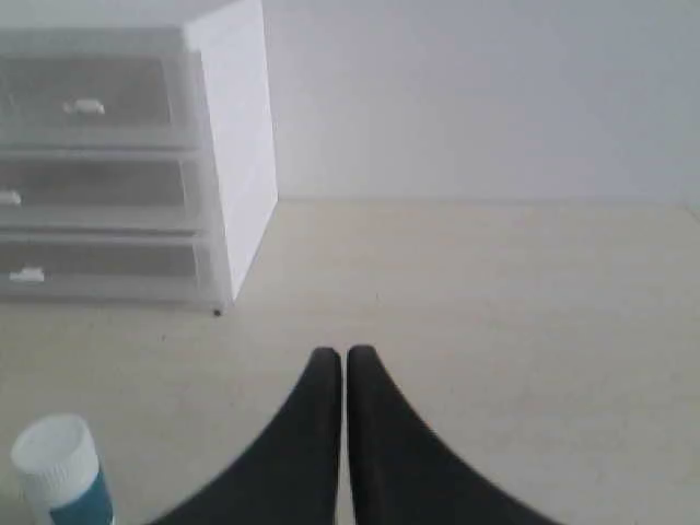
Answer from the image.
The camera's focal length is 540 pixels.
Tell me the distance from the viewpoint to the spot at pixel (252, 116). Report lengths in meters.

0.564 meters

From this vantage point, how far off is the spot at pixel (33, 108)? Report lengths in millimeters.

421 millimeters

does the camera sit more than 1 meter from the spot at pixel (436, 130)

No

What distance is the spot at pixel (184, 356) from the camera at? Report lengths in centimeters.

44.4 centimeters

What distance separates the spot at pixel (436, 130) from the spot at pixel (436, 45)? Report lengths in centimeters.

9.9 centimeters

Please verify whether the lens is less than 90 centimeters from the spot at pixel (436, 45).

Yes

